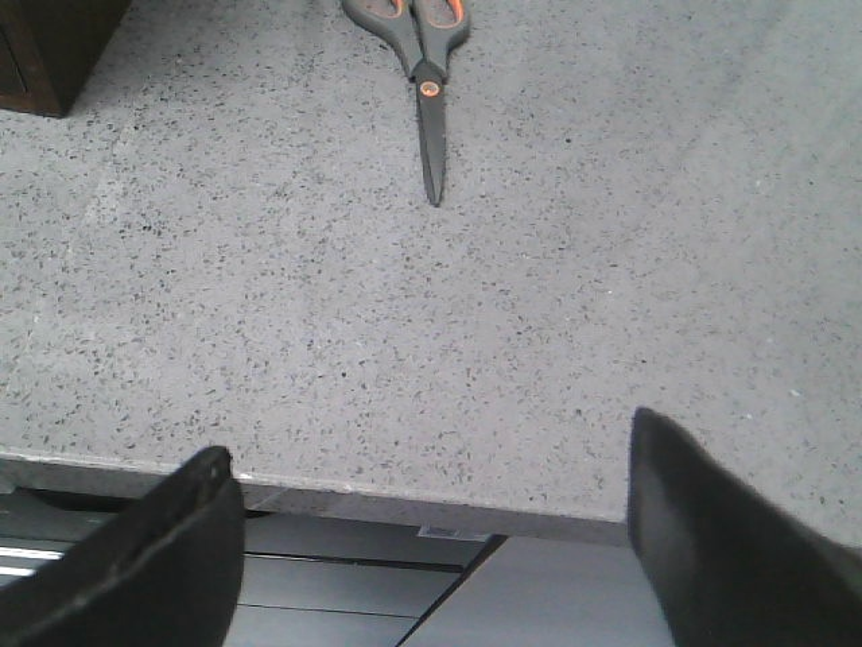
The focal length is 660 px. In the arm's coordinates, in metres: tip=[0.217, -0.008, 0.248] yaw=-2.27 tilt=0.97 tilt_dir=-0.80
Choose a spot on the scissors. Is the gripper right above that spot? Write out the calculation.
Scissors: at (423, 43)
Spot straight below the gripper: (390, 630)
Gap right in the image ~ 0.013 m
Gap up in the image ~ 0.318 m
Image right, in the arm's axes = (cos(yaw), sin(yaw)) = (cos(-2.27), sin(-2.27)) = (-0.644, -0.765)
Image up, in the arm's axes = (-sin(yaw), cos(yaw)) = (0.765, -0.644)
Move = gap right * image right + gap up * image up = 0.013 * (-0.644, -0.765) + 0.318 * (0.765, -0.644) = (0.235, -0.215) m
Target = tip + move = (0.217, -0.008) + (0.235, -0.215) = (0.452, -0.223) m
Length of the move = sqrt(0.235**2 + (-0.215)**2) = 0.319 m
Lined up (within 0.02 m)? 0.319 >= 0.02, so no
